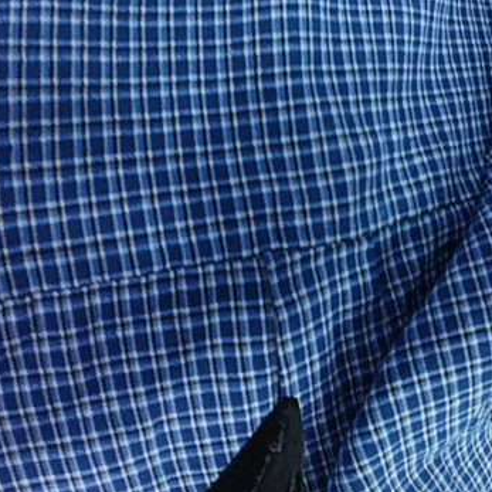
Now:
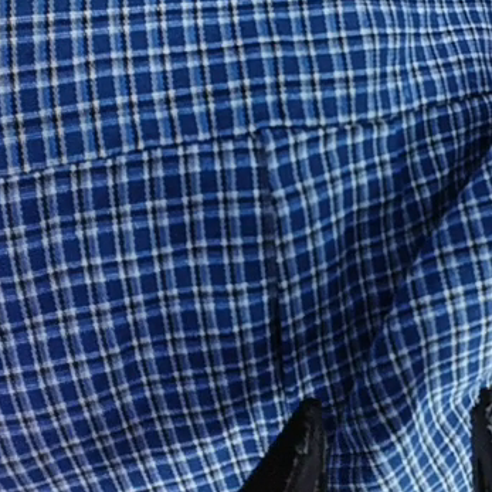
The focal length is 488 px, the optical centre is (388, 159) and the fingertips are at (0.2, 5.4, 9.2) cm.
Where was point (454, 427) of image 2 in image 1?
[426, 482]
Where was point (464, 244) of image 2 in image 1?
[429, 339]
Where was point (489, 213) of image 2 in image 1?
[450, 313]
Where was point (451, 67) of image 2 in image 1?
[421, 185]
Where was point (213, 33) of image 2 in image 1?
[222, 172]
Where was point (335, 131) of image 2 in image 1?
[323, 249]
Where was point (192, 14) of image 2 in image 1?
[204, 156]
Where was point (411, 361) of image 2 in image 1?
[387, 431]
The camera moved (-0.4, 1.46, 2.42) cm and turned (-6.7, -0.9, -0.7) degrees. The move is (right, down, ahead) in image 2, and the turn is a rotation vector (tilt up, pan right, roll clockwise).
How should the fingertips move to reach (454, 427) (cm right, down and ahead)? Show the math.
In image 1: (426, 482)
Lens distortion: too large to triangulate
Depth ≈ 10.8 cm
Right of the camera ≈ 1.6 cm
Down from the camera ≈ 6.7 cm
From the fingertips = (right, down, depth) − fingertips = (1.6, 6.7, 10.8) − (0.2, 5.4, 9.2) = (1.4, 1.3, 1.6) cm
Would the fingertips close on that exact spot? no
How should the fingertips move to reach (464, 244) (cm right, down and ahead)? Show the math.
In image 1: (429, 339)
Lens distortion: too large to triangulate
Depth ≈ 10.3 cm
Right of the camera = (x − centre x) × depth / focal length = (464 − 388) × 10.3 / 488 = 1.6 cm
Down from the camera = (y − centre y) × depth / focal length = (244 − 159) × 10.3 / 488 = 1.8 cm
From the fingertips = (right, down, depth) − fingertips = (1.6, 1.8, 10.3) − (0.2, 5.4, 9.2) = (1.4, -3.6, 1.1) cm
Would the fingertips close on that exact spot? no
